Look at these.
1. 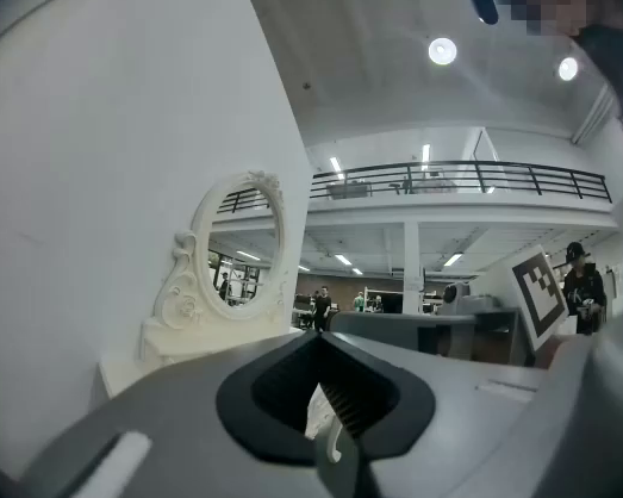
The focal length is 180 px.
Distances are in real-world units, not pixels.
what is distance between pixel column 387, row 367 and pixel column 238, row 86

112.4 centimetres.

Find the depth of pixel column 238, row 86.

67.6 centimetres.

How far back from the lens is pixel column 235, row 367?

6.5 centimetres.

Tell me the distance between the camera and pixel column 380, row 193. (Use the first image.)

333.4 centimetres.

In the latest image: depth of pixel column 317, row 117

403.6 centimetres.

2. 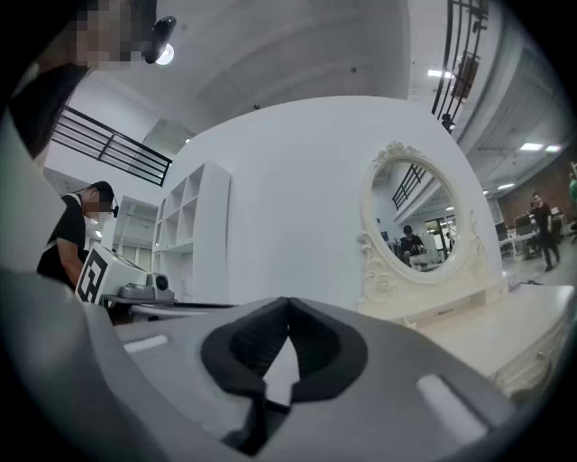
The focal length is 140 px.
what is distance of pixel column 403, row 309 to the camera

41.9 centimetres.

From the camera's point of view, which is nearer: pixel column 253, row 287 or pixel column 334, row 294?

Pixel column 334, row 294.

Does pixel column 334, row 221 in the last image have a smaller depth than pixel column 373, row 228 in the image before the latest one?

Yes.

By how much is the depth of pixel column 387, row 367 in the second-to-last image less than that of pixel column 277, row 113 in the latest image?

103.1 centimetres.

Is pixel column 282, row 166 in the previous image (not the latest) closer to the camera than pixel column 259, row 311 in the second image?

No.

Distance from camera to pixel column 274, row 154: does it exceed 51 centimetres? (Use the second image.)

Yes.

